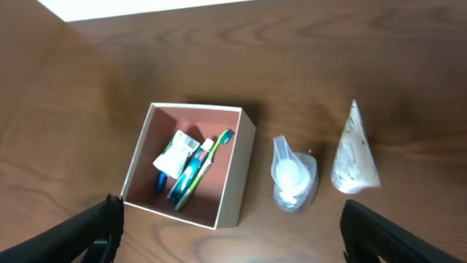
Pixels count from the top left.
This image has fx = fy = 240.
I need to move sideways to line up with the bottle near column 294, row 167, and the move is 0.07 metres to the right.
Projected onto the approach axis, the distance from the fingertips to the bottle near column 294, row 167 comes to 0.16 metres.
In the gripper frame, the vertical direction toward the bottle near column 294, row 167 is down.
